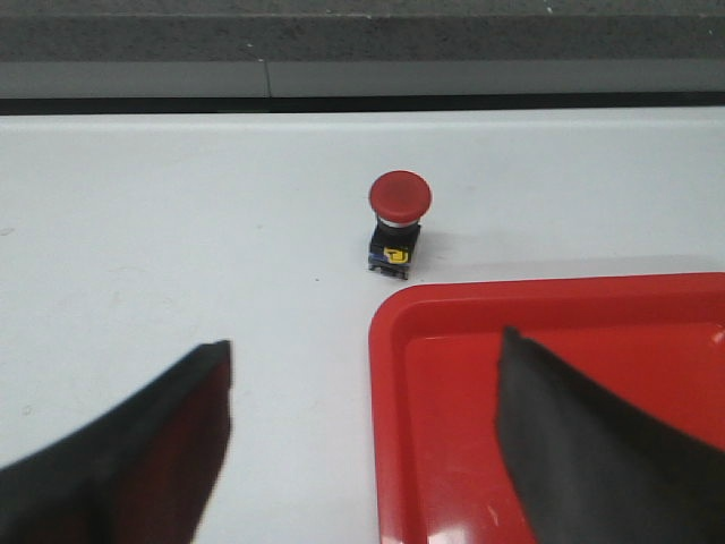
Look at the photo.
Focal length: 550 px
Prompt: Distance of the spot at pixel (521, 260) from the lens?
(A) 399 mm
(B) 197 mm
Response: A

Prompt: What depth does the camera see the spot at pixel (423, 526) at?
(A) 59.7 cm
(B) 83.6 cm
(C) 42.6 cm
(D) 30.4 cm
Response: D

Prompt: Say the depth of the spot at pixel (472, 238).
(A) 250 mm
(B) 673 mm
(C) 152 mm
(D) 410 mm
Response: D

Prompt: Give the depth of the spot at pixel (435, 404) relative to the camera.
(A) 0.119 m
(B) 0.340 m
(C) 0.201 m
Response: B

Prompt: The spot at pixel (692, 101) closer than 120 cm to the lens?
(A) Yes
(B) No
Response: A

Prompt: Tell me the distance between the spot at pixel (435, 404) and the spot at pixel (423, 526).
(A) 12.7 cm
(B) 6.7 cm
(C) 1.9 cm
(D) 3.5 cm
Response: B

